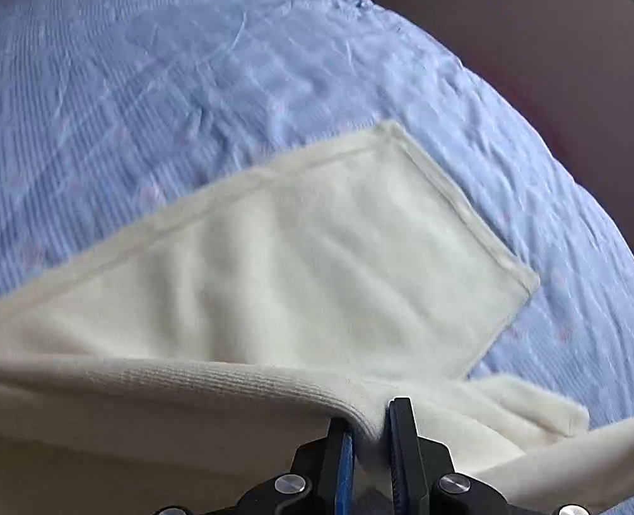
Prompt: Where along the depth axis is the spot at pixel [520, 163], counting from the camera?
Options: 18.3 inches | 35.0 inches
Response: 18.3 inches

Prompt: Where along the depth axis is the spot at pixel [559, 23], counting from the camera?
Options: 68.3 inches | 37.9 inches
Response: 37.9 inches

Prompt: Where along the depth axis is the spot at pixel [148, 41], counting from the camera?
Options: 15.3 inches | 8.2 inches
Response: 15.3 inches

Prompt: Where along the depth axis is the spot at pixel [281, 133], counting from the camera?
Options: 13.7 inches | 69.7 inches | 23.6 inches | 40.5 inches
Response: 13.7 inches

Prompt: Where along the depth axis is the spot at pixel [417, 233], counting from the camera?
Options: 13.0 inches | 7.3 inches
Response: 13.0 inches

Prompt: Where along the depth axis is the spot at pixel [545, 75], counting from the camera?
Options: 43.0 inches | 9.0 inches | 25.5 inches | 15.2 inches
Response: 43.0 inches

